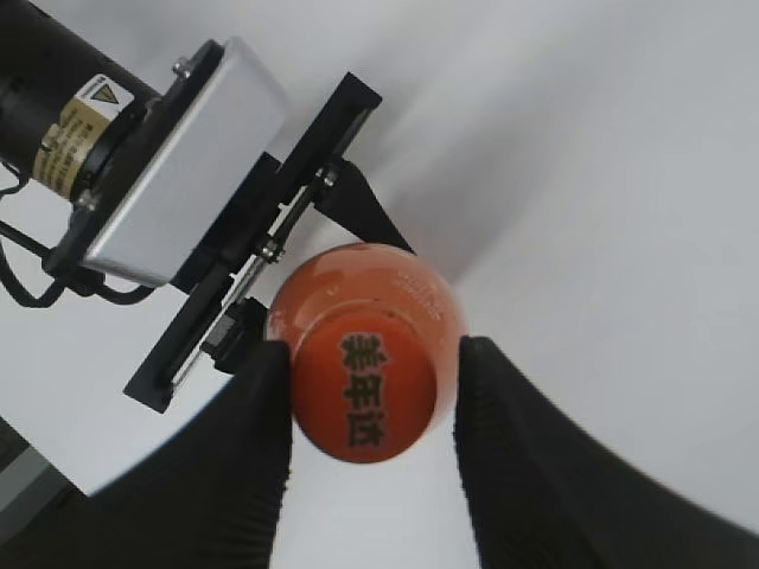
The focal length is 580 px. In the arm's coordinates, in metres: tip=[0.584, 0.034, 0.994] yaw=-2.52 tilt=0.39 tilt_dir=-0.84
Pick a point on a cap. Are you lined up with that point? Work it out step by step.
Cap: at (369, 391)
Going straight down, the gripper lands at: (376, 384)
Error right in the image ≈ -0.001 m
Error up in the image ≈ 0.001 m
Image right, in the arm's axes = (cos(yaw), sin(yaw)) = (cos(-2.52), sin(-2.52)) = (-0.813, -0.582)
Image up, in the arm's axes = (-sin(yaw), cos(yaw)) = (0.582, -0.813)
Move = error right · image right + error up · image up = -0.001 · (-0.813, -0.582) + 0.001 · (0.582, -0.813) = (0.001, 0.000) m
Target = tip + move = (0.584, 0.034) + (0.001, 0.000) = (0.585, 0.034) m
Distance to move = √(0.001² + 0.000²) = 0.001 m
Lined up (within 0.02 m)? 0.001 < 0.02, so yes
